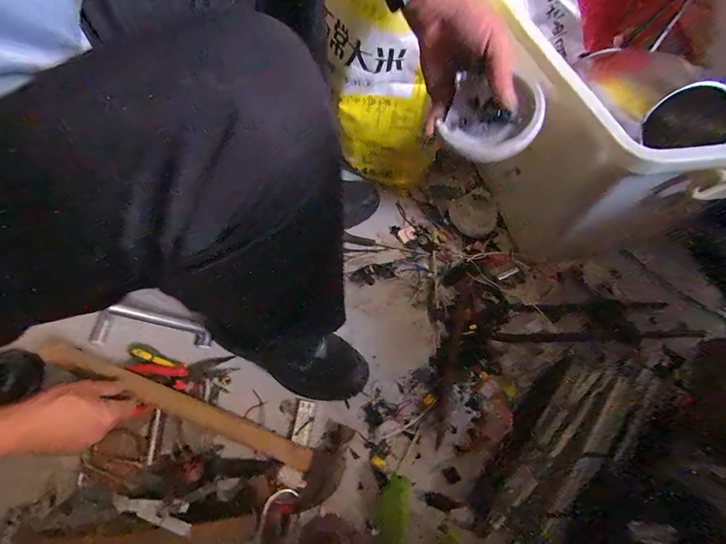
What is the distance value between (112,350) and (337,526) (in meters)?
0.48

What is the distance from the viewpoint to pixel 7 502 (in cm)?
48.4

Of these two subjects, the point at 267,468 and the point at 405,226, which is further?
the point at 405,226

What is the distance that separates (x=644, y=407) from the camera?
17.85 inches

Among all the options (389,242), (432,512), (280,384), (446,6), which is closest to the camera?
(446,6)

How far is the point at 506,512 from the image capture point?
1.472 feet

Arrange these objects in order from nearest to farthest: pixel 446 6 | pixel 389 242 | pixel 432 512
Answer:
pixel 446 6, pixel 432 512, pixel 389 242

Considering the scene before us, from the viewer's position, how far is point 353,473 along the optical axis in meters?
0.50

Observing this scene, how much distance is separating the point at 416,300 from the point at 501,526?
0.35 m

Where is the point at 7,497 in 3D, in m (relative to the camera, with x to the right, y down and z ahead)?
(-0.524, 0.333, 0.486)

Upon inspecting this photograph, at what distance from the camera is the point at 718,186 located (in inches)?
15.10

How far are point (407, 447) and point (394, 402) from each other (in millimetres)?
67

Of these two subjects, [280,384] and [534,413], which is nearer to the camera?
[534,413]

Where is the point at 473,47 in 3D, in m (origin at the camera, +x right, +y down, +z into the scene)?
(0.098, -0.199, 0.291)

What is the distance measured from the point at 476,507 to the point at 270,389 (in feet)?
1.16

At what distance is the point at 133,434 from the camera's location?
518mm

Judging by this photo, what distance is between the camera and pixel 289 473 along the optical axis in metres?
0.49

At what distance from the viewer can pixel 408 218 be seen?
68.4cm

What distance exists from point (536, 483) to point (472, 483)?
85 millimetres

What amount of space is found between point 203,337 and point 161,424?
0.471 ft

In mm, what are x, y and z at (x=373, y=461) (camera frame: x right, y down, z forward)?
(16, 293, 509)

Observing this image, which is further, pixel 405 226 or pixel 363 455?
pixel 405 226

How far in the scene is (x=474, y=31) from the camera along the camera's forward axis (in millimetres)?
290
